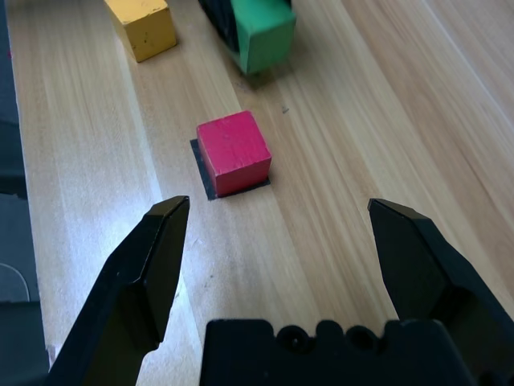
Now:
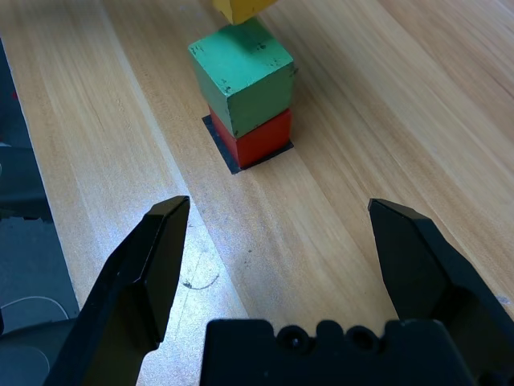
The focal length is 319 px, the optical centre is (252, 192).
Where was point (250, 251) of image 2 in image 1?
[211, 276]
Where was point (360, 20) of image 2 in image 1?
[354, 72]
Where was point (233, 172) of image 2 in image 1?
[209, 198]
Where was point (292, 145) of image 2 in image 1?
[269, 182]
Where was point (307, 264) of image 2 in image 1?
[262, 297]
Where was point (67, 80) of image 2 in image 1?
[66, 78]
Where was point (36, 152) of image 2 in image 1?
[24, 144]
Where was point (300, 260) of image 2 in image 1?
[256, 292]
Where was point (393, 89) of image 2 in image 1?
[370, 145]
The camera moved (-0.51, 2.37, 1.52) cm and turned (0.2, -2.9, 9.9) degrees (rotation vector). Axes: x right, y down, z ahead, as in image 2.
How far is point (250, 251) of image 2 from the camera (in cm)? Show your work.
In image 1: (211, 276)
Lens distortion: small
With the camera's turn undone = (211, 276) rotated by (-0.2, 2.9, -9.9) degrees = (242, 281)
Parallax in y = 281 - 251 = 30 px
Pixels from centre = 281 - 192 = 89 px
Depth = (focal length · move down - pixels from centre · move ahead) / parallax = (319 · 2.37 - 89 · 1.52) / 30 = (756.03 - 135.28) / 30 = 620.75 / 30 = 20.7 cm
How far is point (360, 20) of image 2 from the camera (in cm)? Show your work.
In image 1: (354, 72)
Lens distortion: small
With the camera's turn undone = (354, 72) rotated by (-0.2, 2.9, -9.9) degrees = (349, 54)
Parallax in y = 54 - 20 = 34 px
Pixels from centre = 54 - 192 = -138 px
Depth = (focal length · move down - pixels from centre · move ahead) / parallax = (319 · 2.37 - (-138) · 1.52) / 34 = (756.03 - (-209.76)) / 34 = 965.79 / 34 = 28.4 cm
